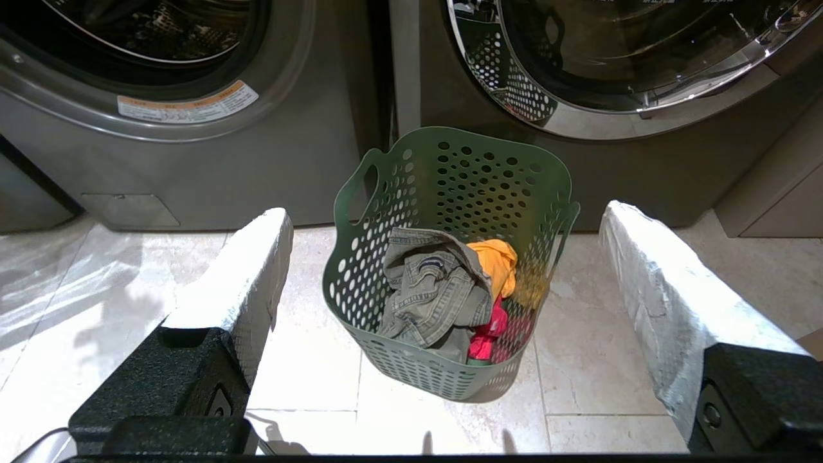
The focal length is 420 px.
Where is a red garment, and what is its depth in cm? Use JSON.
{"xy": [496, 326], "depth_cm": 73.0}
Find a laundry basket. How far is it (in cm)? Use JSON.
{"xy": [472, 185], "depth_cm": 78.3}
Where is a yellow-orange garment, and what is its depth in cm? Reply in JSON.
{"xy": [496, 253], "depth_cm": 79.8}
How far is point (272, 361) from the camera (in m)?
0.797
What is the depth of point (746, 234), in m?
0.916
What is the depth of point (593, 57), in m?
0.601
